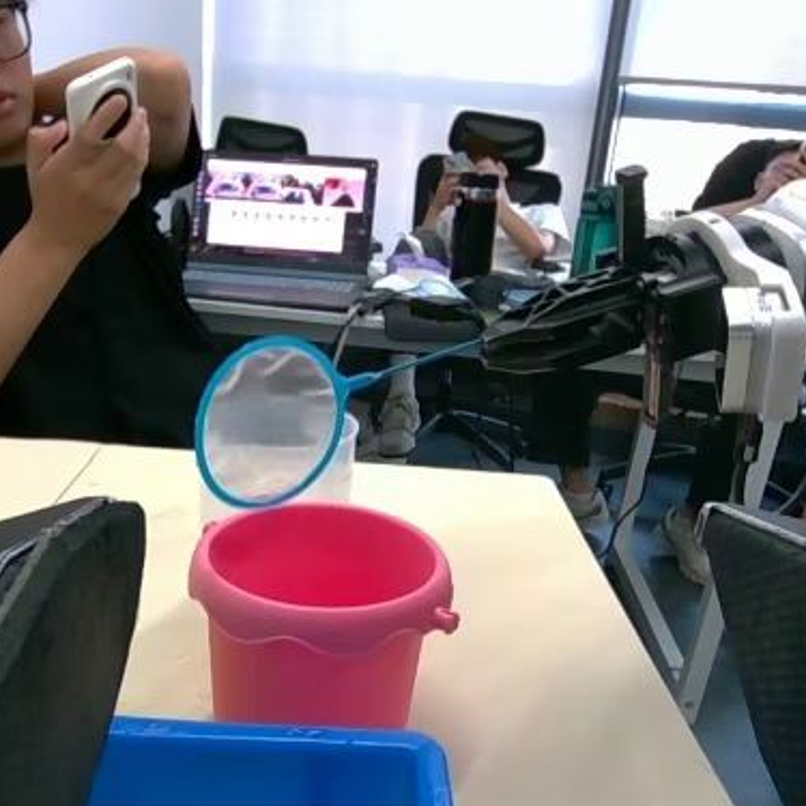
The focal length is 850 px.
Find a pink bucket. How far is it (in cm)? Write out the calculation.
Position in the image: (308, 654)
Opposite edges: (205, 609), (457, 620)
Apparent size = sqrt((457 - 205)**2 + (620 - 609)**2) = 252 px
Physical size ~ 10.4 cm
Distance from the camera = focal length * physical size / apparent size = 850 * 10.4 / 252 = 35.1 cm
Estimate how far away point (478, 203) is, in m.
1.300
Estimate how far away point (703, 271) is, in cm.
36.5
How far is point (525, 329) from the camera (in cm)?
38.7
